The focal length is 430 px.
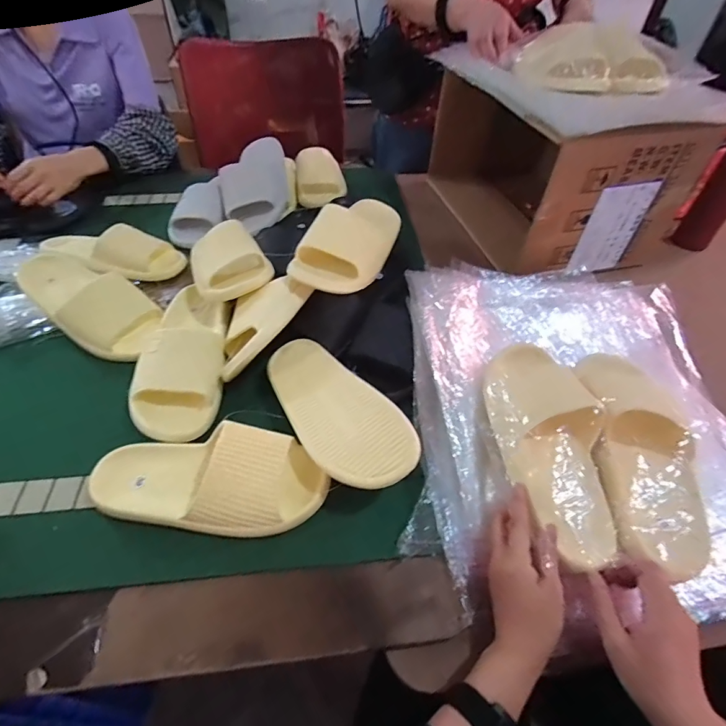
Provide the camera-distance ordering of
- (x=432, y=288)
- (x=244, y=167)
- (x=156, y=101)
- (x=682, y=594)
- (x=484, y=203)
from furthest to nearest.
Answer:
1. (x=156, y=101)
2. (x=484, y=203)
3. (x=244, y=167)
4. (x=432, y=288)
5. (x=682, y=594)

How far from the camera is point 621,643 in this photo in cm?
35.0

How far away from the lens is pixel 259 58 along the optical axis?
1.08 m

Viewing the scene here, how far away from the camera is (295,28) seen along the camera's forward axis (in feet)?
6.28

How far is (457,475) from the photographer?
468 mm

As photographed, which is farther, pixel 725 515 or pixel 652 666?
pixel 725 515

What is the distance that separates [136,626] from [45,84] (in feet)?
3.47

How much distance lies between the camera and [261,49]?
3.515 ft

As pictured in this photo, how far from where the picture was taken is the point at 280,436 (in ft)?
1.55

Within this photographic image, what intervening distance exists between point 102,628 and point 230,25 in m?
2.29

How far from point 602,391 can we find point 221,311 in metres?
0.52

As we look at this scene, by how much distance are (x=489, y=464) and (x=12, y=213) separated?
36.11 inches

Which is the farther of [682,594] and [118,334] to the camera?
[118,334]

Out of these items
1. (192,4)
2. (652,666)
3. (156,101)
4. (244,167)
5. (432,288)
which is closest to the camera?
(652,666)

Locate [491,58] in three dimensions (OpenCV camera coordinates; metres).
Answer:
(0.206, -0.491, 0.695)

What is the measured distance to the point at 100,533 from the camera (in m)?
0.45

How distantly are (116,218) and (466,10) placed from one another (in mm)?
736

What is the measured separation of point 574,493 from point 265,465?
30.2 centimetres

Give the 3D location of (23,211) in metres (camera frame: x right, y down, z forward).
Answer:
(-0.616, -0.276, 0.785)

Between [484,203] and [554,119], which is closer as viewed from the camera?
[554,119]

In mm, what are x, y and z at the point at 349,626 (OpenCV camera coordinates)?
(-12, 245, 401)

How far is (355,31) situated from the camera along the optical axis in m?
1.74

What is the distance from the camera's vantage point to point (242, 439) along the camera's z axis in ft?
1.49
